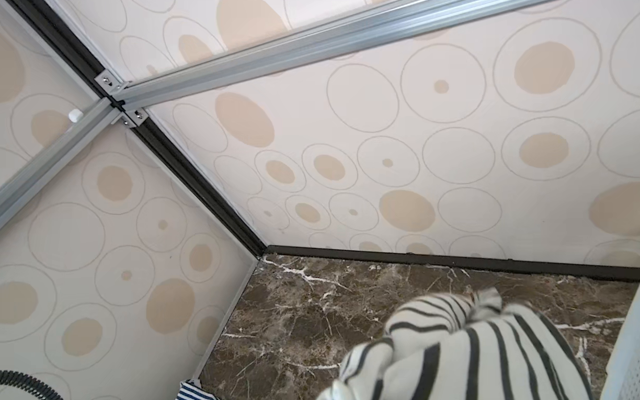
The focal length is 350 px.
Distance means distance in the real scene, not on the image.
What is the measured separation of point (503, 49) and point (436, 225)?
31.5 centimetres

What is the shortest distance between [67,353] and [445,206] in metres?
0.661

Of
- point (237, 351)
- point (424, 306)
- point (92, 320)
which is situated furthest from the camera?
point (237, 351)

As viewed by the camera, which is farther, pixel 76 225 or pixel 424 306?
pixel 76 225

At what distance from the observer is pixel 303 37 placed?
433mm

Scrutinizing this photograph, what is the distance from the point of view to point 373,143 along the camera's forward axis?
0.538m

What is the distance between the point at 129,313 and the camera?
0.695m

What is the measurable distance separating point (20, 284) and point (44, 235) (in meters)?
0.072

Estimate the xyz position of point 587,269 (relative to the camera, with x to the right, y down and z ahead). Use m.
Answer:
(0.433, 0.104, 0.510)

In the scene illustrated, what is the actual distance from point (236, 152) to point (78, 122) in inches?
9.36

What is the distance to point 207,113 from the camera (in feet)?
2.113

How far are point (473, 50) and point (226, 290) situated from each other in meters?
0.724

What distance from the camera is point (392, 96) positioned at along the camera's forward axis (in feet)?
1.530

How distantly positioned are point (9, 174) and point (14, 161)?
0.019 meters

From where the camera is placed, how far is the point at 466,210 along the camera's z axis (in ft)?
1.835

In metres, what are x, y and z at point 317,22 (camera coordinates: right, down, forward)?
(0.001, -0.190, 0.426)

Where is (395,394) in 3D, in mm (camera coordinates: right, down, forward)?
(21, 50, 91)

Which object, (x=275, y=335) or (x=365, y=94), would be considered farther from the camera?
(x=275, y=335)

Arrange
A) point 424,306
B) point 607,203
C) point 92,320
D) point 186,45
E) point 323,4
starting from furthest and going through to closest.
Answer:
point 92,320, point 186,45, point 607,203, point 323,4, point 424,306

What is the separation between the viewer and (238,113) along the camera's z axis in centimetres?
61.0

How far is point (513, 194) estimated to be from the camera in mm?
497

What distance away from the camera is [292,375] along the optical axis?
630 mm

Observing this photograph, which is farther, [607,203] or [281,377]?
[281,377]
